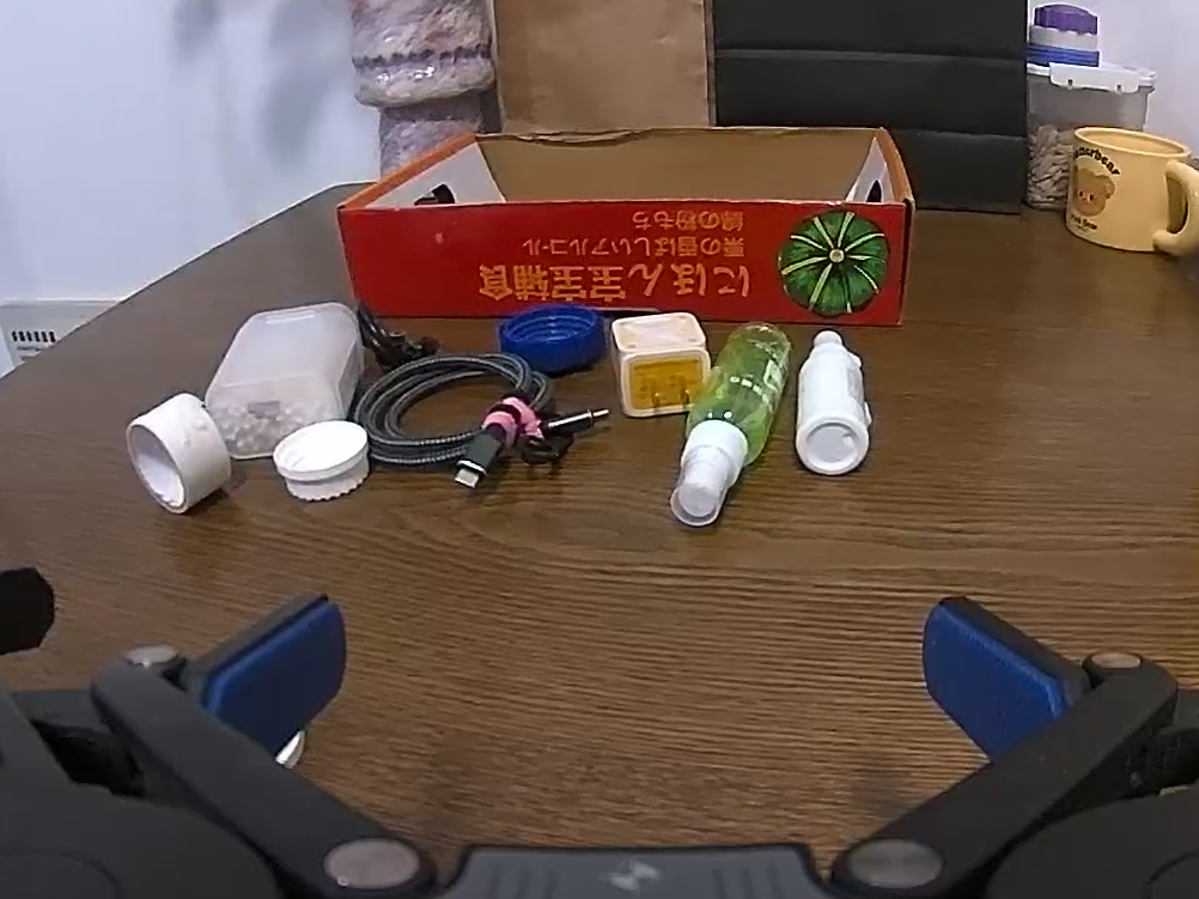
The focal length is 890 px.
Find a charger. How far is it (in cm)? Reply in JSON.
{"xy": [657, 363], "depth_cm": 38.9}
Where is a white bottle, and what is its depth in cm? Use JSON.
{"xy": [833, 414], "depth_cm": 33.8}
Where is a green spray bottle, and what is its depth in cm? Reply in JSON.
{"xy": [732, 414], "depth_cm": 34.6}
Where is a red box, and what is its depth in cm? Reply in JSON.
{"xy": [628, 262], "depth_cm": 48.6}
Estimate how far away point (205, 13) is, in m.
0.899
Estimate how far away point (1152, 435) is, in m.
0.359
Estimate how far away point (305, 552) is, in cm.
32.0
